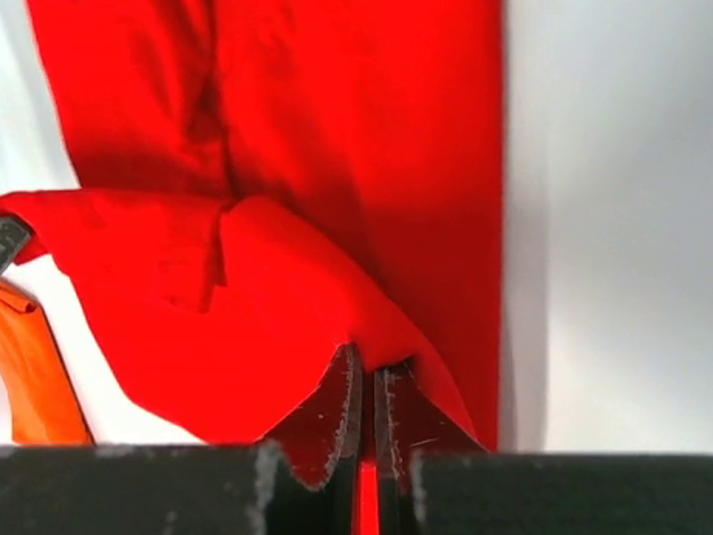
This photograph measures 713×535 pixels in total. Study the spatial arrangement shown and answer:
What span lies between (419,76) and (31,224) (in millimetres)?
203

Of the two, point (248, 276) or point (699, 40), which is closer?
point (699, 40)

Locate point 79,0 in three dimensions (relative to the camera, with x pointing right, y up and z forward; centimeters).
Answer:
(-10.9, 10.5, 24.1)

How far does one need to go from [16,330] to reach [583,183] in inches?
20.92

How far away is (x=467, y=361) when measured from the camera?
0.172 meters

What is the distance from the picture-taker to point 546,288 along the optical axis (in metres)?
0.149

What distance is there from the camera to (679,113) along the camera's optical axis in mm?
112

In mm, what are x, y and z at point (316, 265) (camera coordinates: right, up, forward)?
(-12, 1, 183)

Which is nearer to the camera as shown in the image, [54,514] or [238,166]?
[54,514]

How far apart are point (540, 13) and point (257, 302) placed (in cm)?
14.0

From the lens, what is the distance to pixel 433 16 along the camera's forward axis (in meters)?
0.146

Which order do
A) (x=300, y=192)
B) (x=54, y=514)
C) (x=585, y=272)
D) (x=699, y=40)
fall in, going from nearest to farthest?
(x=54, y=514) < (x=699, y=40) < (x=585, y=272) < (x=300, y=192)

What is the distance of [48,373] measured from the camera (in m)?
0.543

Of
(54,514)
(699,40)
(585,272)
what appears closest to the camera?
(54,514)

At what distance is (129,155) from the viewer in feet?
0.857

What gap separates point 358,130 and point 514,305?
6.5 centimetres

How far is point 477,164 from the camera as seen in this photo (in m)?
0.150

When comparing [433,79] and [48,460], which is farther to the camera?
[433,79]

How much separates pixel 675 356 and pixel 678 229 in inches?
1.19

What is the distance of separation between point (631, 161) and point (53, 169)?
0.352 metres

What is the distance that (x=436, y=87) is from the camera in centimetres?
15.4

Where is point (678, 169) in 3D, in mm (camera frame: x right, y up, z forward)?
(63, 19, 116)

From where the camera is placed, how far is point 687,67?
109 mm
